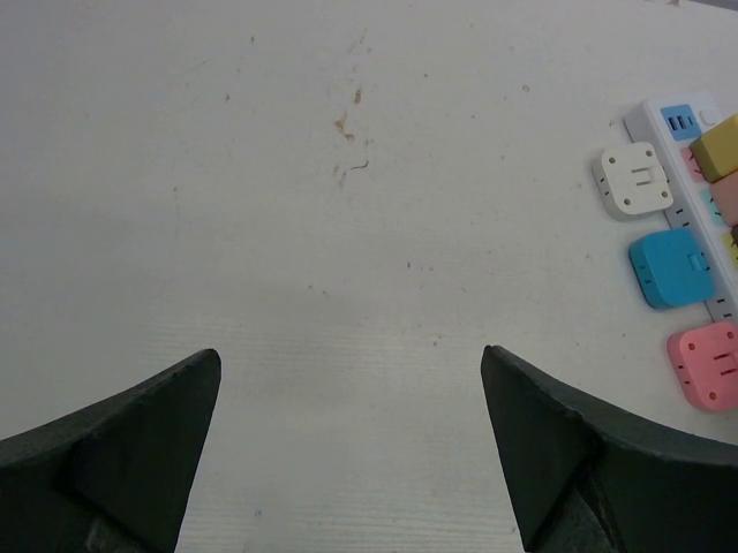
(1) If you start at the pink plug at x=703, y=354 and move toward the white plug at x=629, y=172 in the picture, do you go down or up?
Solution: up
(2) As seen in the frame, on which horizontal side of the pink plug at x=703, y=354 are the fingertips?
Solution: left
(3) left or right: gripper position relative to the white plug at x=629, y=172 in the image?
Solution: left
